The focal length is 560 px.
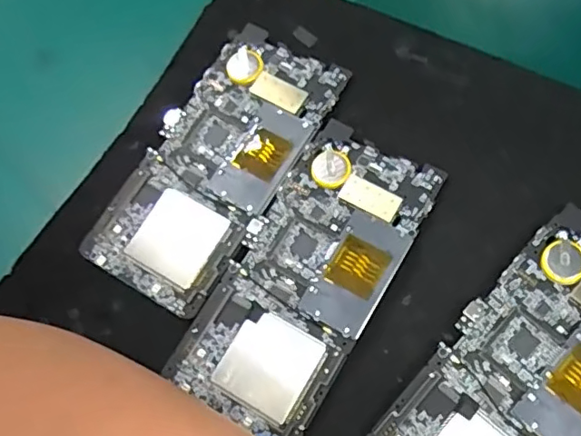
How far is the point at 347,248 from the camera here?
27.1 centimetres

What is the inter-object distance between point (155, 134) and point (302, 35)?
0.10m

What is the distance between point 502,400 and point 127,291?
190 millimetres

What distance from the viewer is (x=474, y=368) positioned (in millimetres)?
241

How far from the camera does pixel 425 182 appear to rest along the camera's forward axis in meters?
0.28

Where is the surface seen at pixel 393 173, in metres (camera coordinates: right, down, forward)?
(0.053, -0.023, 0.283)

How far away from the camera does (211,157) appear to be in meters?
0.31

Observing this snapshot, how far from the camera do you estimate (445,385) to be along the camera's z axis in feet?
0.79

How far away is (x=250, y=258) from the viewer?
0.28m

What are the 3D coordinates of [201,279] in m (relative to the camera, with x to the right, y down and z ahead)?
(-0.043, 0.031, 0.281)

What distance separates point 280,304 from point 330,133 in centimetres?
9.5

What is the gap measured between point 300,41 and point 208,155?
85mm

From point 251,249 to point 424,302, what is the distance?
0.09 meters

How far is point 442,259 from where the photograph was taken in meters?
0.27

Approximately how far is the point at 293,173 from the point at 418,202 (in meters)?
0.07

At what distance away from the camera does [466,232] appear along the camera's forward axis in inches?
10.59

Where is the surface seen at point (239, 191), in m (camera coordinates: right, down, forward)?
(-0.025, -0.013, 0.290)

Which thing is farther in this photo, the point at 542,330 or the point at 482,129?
the point at 482,129

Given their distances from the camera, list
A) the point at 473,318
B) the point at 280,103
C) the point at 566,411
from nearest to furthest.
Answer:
the point at 566,411 < the point at 473,318 < the point at 280,103

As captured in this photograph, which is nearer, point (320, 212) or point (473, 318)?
point (473, 318)

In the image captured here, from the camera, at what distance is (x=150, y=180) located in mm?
308

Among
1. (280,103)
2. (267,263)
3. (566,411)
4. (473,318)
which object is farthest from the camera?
(280,103)

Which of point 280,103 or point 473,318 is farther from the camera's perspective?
point 280,103
